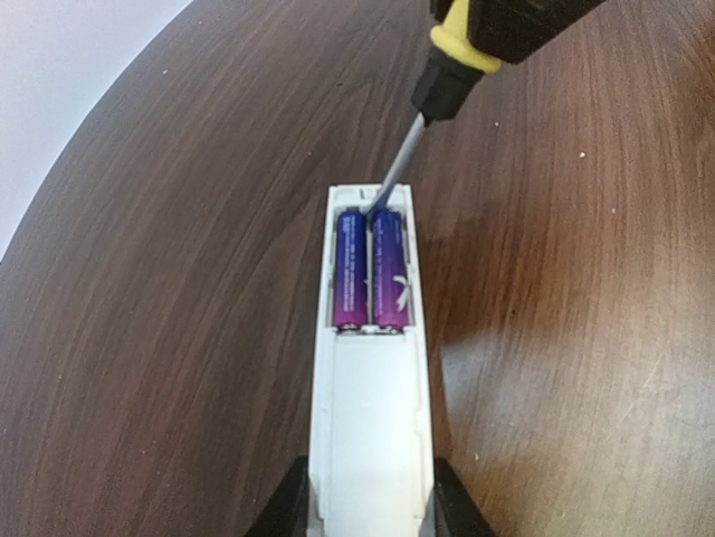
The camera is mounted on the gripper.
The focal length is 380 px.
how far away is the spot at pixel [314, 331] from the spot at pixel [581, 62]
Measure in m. 0.198 metres
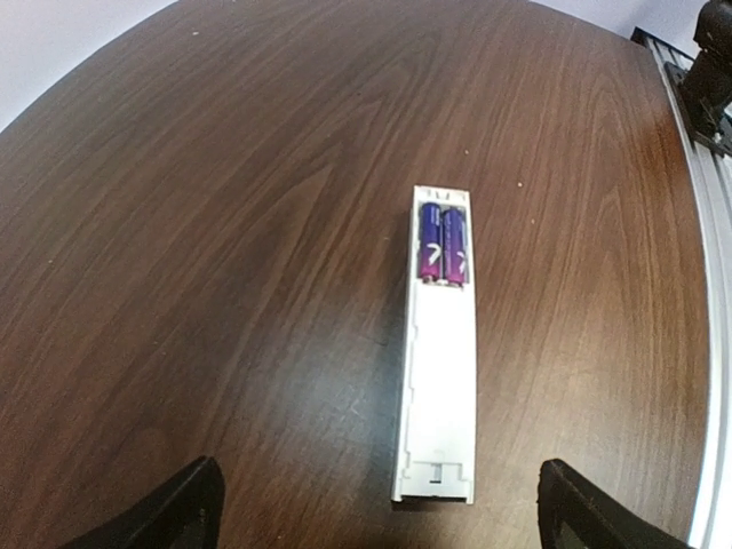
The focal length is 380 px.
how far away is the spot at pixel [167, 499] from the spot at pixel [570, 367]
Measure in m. 0.177 metres
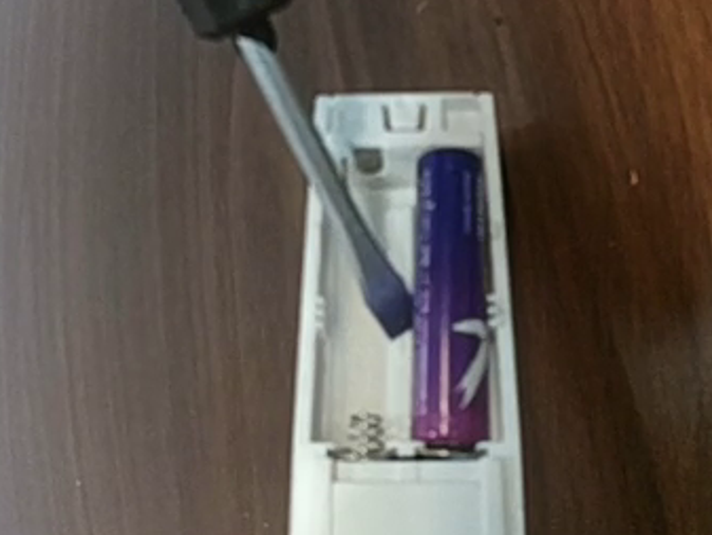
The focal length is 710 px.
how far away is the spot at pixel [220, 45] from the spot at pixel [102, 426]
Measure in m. 0.142 metres
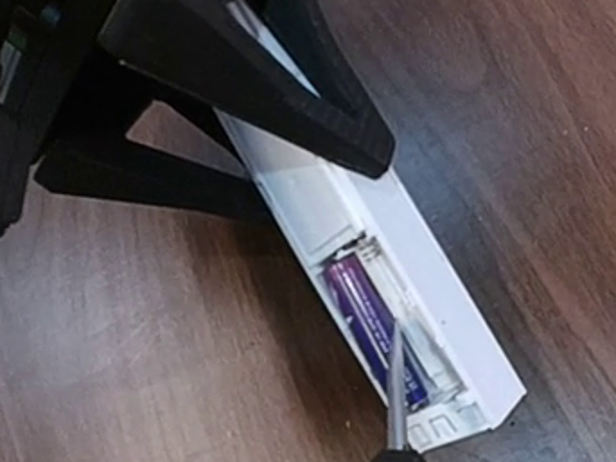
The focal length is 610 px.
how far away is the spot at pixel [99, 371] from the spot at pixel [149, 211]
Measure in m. 0.062 metres
